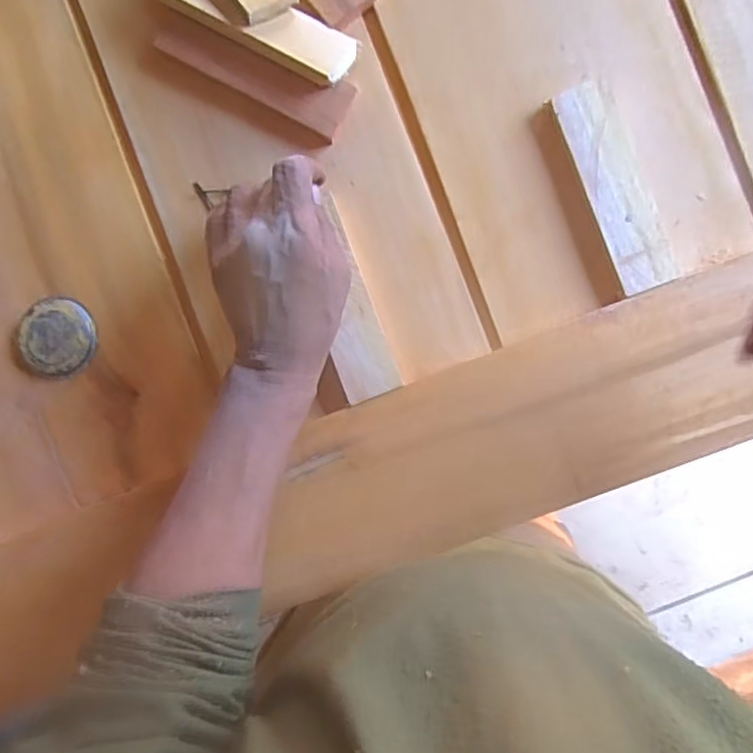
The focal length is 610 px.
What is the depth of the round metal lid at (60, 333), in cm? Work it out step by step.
Opposite edges: (13, 338), (98, 338)
True span ≈ 6.6 cm
Span in pixels = 98 - 13 = 85 px
Depth = focal length * true span / span in pixels = 610 * 6.6 / 85 = 47.4 cm
